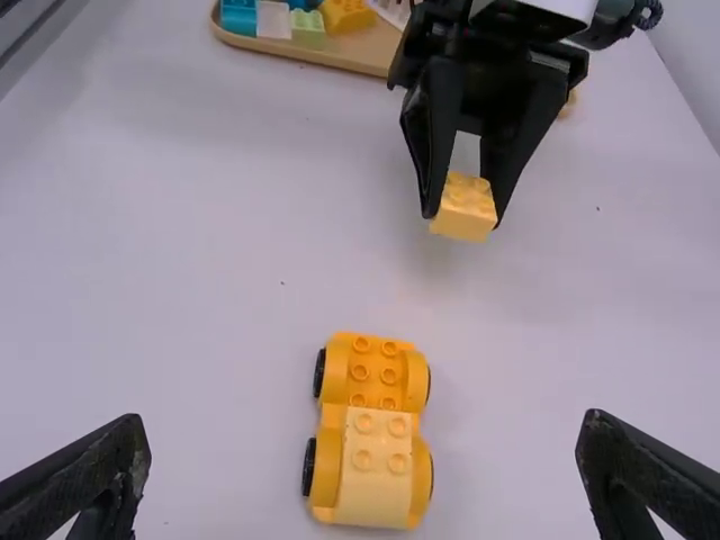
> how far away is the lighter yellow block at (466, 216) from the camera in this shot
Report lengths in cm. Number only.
23.2
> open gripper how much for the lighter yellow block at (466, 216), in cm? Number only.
3.0
